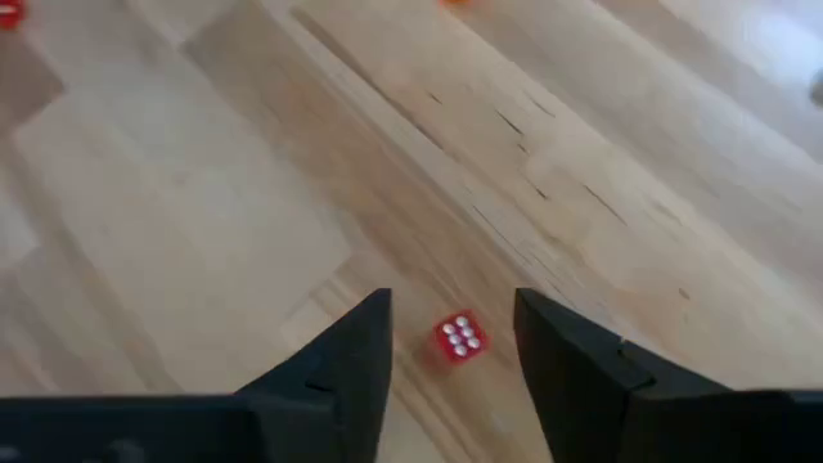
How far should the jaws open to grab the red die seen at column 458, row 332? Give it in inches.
I'd say 0.6 inches.
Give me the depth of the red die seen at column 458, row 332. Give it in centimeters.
Estimated at 14.2 centimeters.
